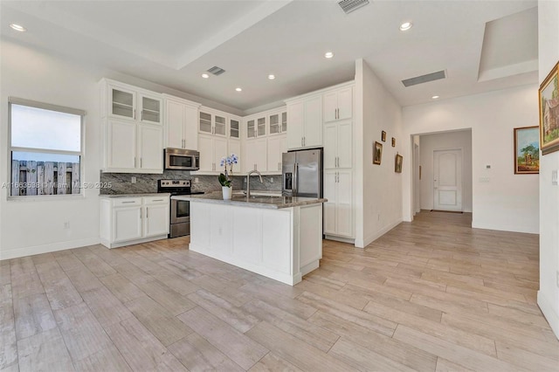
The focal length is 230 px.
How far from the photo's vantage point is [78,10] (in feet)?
9.50

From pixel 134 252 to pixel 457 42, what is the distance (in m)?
5.70

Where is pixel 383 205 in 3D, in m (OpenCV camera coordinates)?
(2.18, 0.41, 4.82)

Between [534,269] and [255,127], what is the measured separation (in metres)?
5.44

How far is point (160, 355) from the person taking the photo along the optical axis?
1449 mm

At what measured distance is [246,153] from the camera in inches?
239

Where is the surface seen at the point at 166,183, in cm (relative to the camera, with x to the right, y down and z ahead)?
(-239, -5, 487)

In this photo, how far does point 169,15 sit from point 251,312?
11.9ft

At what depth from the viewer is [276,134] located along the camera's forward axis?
5457 mm

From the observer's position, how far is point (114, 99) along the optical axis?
4.00 meters

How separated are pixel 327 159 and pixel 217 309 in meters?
3.13

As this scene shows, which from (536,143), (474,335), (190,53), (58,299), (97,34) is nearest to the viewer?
(474,335)

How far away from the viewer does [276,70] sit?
4102 millimetres

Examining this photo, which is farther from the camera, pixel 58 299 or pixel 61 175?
pixel 61 175

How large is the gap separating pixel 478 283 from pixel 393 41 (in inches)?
126

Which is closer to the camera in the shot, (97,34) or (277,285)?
(277,285)

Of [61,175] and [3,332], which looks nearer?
[3,332]

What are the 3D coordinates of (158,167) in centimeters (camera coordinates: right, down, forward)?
(-237, -37, 451)

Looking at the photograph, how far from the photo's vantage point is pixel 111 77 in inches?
164

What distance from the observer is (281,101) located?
5.75 metres

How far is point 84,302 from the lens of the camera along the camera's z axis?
6.88ft

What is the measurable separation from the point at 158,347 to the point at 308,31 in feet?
11.8

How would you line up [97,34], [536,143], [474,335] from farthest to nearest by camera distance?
[536,143] → [97,34] → [474,335]
